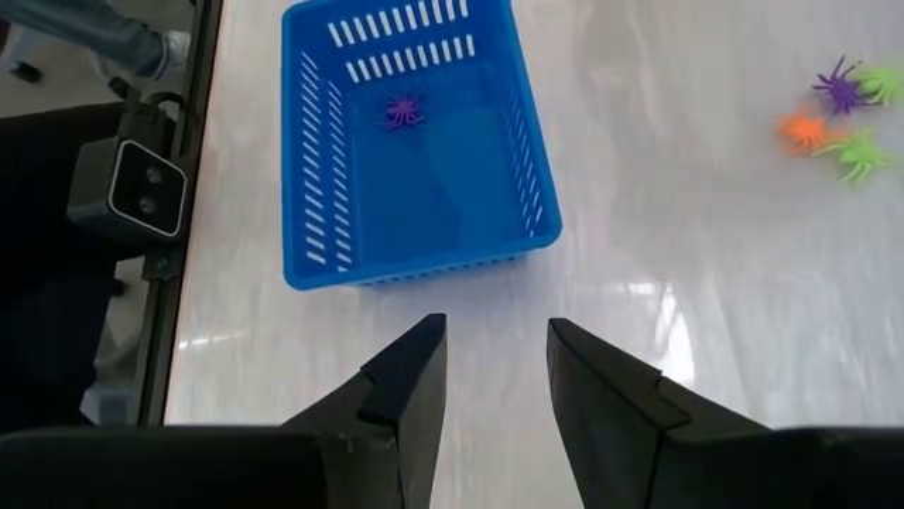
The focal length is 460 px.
Question: If I wanted my jaws lined up with the blue basket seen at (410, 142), how far would I slide sideways? (Unit: mm)
Answer: 40 millimetres left

Question: how far up or down should you move the gripper, in its own frame, to line up on the blue basket? (Unit: mm)
Answer: 25 millimetres up

Question: How far back from the lens is the blue basket? (Unit: mm)
Answer: 262 millimetres

